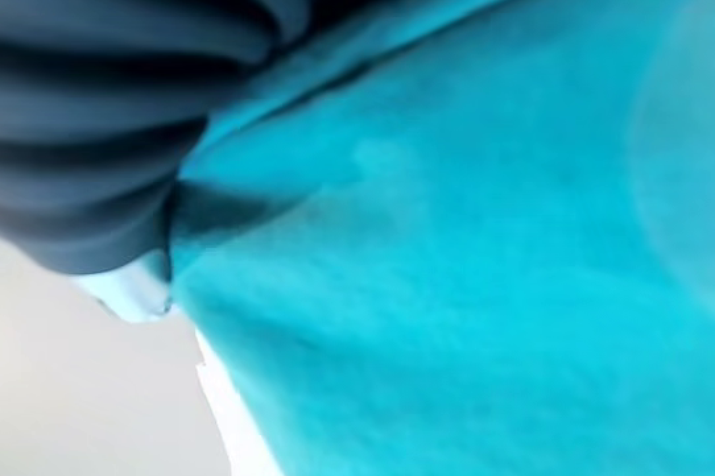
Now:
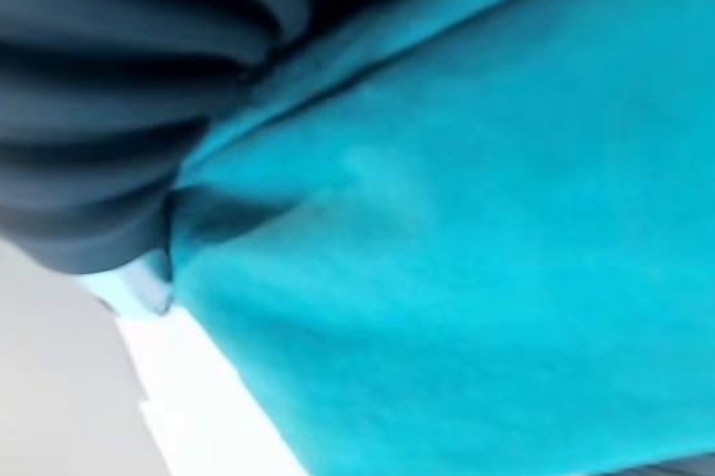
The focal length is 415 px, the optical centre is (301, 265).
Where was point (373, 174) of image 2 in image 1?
moved
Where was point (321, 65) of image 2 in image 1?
moved
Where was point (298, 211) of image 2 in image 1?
moved
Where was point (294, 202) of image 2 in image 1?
moved
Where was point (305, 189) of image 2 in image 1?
moved
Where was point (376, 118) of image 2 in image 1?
moved
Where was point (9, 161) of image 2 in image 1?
on the gripper
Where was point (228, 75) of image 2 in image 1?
on the gripper
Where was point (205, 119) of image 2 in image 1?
on the gripper
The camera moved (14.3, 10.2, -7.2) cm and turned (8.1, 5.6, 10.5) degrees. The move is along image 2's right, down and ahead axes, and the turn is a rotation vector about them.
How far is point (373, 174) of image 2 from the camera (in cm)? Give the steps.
Same point in image 1: it moved, so can't triangulate
Depth ≈ 9.3 cm
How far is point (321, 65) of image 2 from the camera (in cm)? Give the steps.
Same point in image 1: it moved, so can't triangulate
Depth ≈ 8.6 cm
